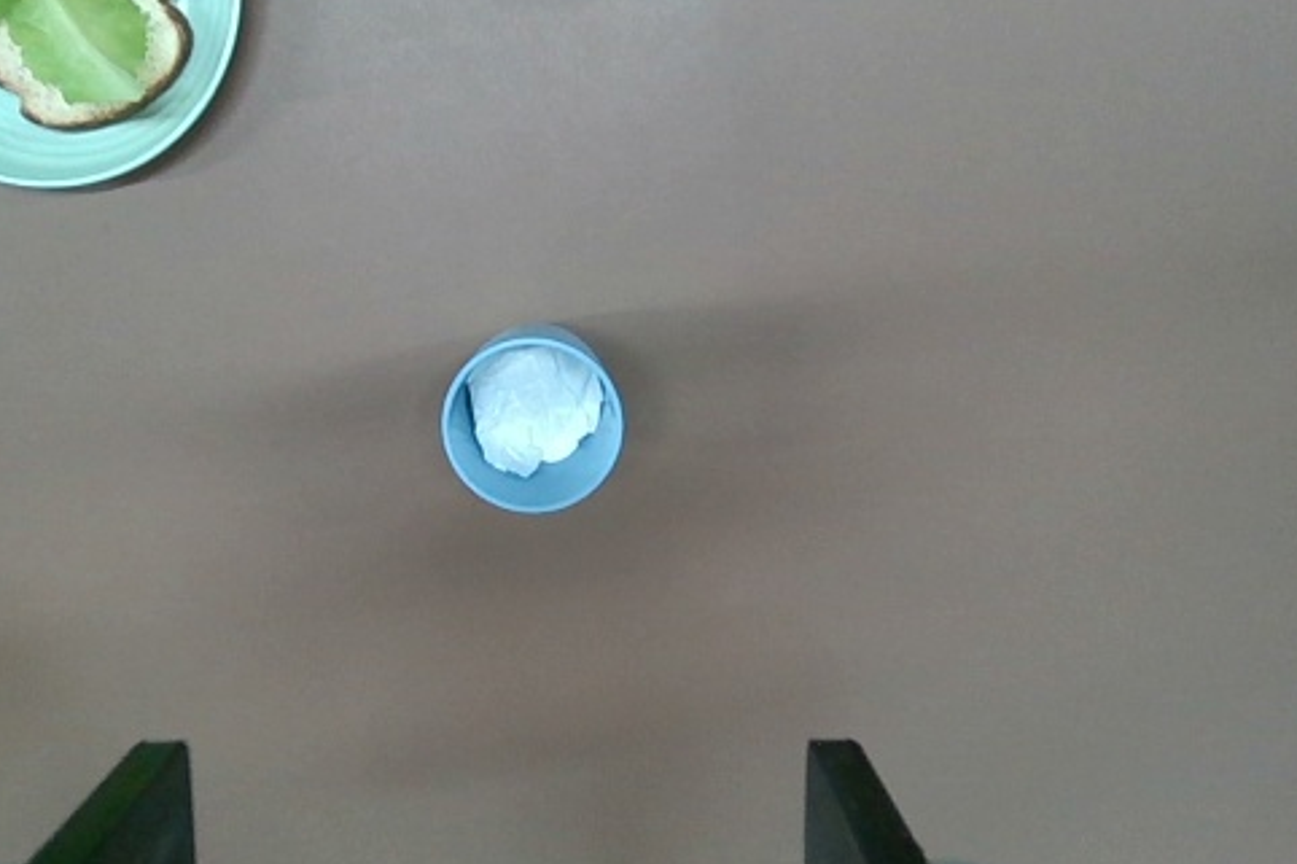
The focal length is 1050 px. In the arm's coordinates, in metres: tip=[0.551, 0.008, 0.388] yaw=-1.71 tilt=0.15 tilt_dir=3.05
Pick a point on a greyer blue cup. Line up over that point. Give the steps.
Greyer blue cup: pixel (569, 480)
Where the gripper would land: (540, 337)
Offset right in the image ≈ 0.012 m
Offset up in the image ≈ -0.071 m
Image right, in the arm's axes = (cos(yaw), sin(yaw)) = (cos(-1.71), sin(-1.71)) = (-0.139, -0.990)
Image up, in the arm's axes = (-sin(yaw), cos(yaw)) = (0.990, -0.139)
Move = offset right × image right + offset up × image up = 0.012 × (-0.139, -0.990) + (-0.071) × (0.990, -0.139) = (-0.072, -0.002) m
New position = tip + move = (0.551, 0.008) + (-0.072, -0.002) = (0.479, 0.006) m
Distance to move = √((-0.072)² + (-0.002)²) = 0.072 m
Lined up before moving (within 0.02 m)? 0.072 ≥ 0.02, so no
